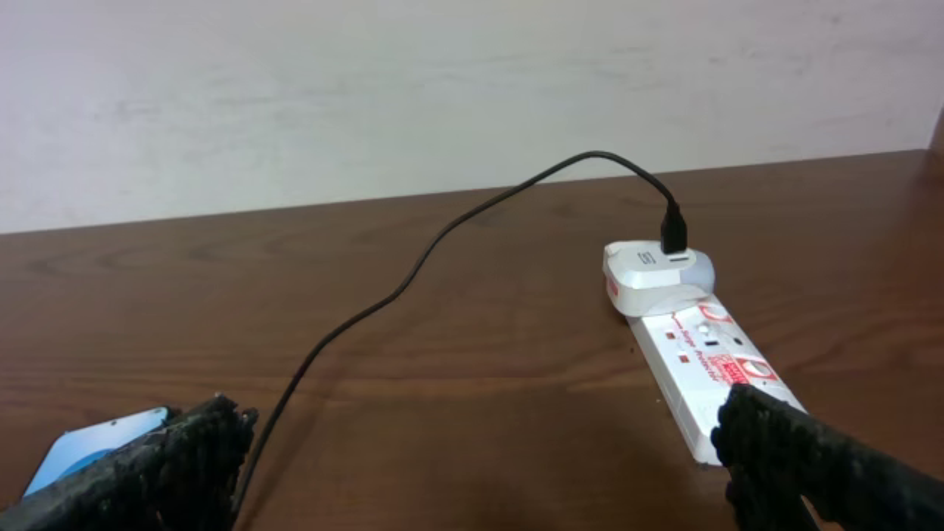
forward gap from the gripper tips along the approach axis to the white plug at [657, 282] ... 214 mm
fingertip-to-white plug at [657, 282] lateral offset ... right by 125 mm
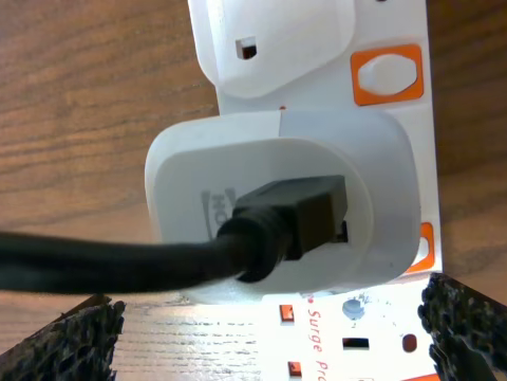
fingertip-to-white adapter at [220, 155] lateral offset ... left by 8 mm
